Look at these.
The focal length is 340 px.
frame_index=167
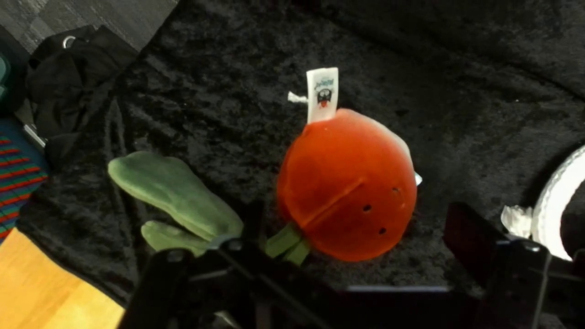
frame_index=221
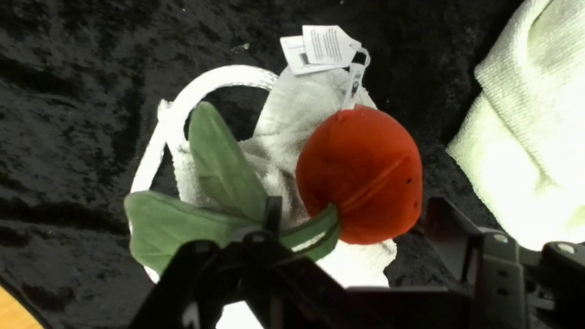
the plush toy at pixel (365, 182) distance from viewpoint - 7.1 inches
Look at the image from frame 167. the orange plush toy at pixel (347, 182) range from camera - 5.8 inches
